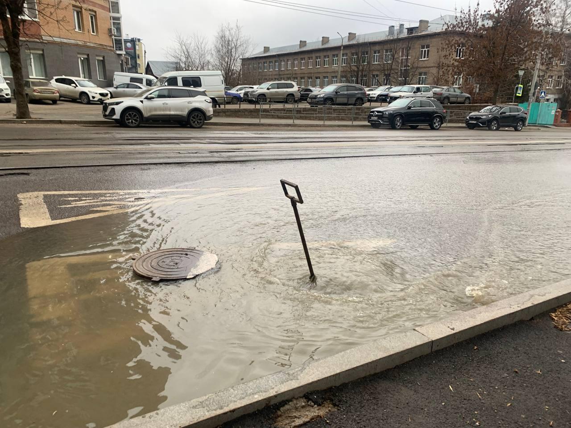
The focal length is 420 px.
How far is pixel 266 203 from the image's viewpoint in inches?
254

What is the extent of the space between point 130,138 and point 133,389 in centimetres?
1253

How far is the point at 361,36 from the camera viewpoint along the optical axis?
7369cm

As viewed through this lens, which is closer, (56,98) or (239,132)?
(239,132)

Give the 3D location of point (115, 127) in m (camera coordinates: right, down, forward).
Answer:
(-7.01, -3.56, 17.23)

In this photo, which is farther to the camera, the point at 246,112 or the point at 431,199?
the point at 246,112

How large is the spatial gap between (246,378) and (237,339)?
0.43 meters

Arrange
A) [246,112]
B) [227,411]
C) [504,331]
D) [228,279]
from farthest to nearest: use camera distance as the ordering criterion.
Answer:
[246,112] → [228,279] → [504,331] → [227,411]

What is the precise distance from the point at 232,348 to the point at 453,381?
4.78ft

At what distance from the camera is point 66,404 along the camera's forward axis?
2320 mm

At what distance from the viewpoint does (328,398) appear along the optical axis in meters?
2.46

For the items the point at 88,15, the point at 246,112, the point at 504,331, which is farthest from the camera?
the point at 88,15

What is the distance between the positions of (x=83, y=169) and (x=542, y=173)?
10.9 m

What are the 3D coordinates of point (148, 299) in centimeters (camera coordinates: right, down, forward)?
(-114, 71, 347)

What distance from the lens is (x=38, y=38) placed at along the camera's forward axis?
78.1ft

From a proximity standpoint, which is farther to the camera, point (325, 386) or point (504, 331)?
point (504, 331)

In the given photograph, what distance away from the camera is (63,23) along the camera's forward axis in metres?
33.7

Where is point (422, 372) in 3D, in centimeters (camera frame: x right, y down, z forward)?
(90, 103, 273)

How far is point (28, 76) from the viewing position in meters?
32.2

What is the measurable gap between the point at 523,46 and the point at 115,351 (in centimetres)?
4378

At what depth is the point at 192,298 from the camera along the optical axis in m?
3.54

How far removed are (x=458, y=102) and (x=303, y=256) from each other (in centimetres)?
3989

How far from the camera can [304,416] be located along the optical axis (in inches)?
91.0
